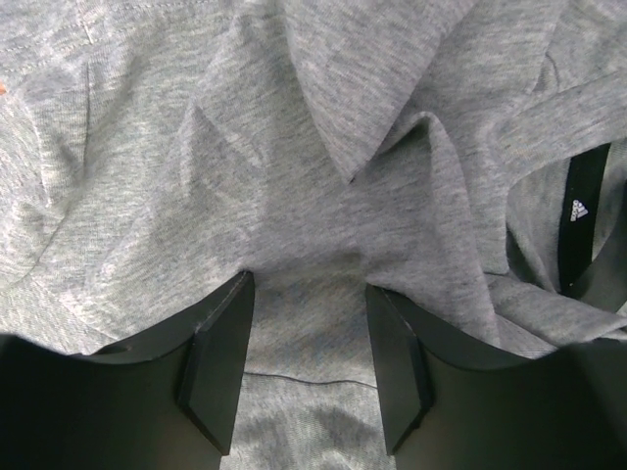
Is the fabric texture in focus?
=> Yes, mostly sharp
How far is point (227, 414) from where the picture was taken? (Unit: centimeters)
=> It's about 11 cm away.
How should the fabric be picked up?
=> Pinch a raised fold gently between the fingers and lift slowly so it doesn't snag.
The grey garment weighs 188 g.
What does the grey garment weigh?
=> 188 g
Under 5.3 cm from the camera, the dark inner collar at (583, 220)?
=> No.
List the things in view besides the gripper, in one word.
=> Clothing
